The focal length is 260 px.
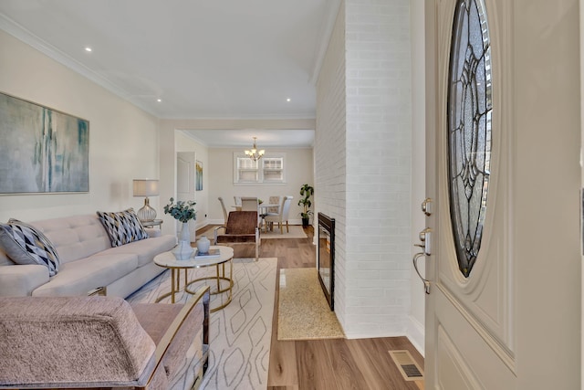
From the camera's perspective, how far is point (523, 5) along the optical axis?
0.44m

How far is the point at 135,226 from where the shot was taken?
3645mm

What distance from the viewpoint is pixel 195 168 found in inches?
263

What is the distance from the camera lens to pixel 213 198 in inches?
337

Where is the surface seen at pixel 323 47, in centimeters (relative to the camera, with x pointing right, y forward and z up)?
(35, 289, 163)

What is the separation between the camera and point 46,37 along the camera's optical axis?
2742mm

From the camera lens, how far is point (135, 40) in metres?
2.84

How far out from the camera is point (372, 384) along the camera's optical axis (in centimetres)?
162

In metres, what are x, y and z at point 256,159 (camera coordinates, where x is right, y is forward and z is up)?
(-0.99, 7.33, 1.00)

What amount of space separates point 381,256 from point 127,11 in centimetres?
312

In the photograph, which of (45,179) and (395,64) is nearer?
(395,64)

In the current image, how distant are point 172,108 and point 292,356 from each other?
4.88 metres

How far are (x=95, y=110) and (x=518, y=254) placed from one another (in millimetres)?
4682

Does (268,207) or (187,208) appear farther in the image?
(268,207)

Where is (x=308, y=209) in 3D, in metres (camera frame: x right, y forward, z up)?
(0.54, 8.36, -0.47)

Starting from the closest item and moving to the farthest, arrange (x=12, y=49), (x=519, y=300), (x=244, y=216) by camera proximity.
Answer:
(x=519, y=300) → (x=12, y=49) → (x=244, y=216)

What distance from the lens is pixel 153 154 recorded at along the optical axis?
5266mm

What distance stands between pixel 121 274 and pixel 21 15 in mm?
2593

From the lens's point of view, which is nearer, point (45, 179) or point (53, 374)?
point (53, 374)

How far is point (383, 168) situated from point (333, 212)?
2.29 ft

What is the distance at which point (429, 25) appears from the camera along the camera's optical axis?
0.92 meters

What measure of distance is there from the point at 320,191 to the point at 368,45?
70.6 inches

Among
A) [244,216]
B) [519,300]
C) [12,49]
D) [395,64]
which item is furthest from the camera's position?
[244,216]
